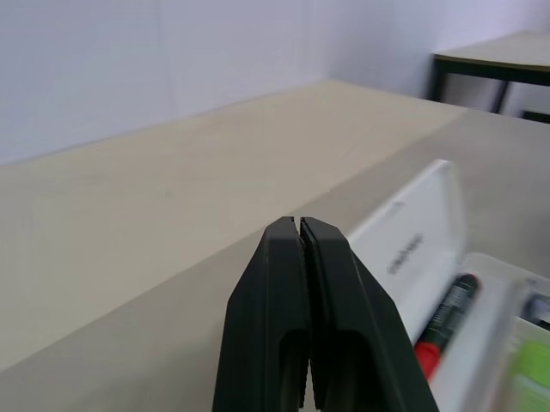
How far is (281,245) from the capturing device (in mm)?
75

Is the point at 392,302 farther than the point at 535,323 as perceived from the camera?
No

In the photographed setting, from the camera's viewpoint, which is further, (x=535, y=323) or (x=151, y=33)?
(x=151, y=33)

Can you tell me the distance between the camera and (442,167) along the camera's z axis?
0.24 meters

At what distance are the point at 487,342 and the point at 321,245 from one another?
8.43 inches

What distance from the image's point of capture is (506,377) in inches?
7.93

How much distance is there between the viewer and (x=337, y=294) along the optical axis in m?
0.06

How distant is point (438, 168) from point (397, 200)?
5.8 centimetres

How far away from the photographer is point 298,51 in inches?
30.80

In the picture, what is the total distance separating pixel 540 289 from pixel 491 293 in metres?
0.04

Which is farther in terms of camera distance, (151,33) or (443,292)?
(151,33)

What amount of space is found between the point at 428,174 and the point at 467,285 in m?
0.10

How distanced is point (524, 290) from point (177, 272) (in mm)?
289

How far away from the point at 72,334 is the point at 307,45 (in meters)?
0.76

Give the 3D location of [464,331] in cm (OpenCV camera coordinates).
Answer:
(13.0, 8.6, 23.0)

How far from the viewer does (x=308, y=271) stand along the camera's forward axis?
7.4cm

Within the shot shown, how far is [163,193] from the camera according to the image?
0.41 meters

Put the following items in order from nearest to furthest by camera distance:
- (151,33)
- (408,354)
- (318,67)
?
(408,354) < (151,33) < (318,67)

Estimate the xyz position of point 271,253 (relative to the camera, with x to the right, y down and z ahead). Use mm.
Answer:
(-1, 10, 73)

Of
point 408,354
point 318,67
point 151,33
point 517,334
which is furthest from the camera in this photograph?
point 318,67

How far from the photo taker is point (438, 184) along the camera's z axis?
0.24 m

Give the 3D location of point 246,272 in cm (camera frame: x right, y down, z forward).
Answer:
(-0.6, 1.4, 7.2)

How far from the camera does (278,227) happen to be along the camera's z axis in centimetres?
8.6
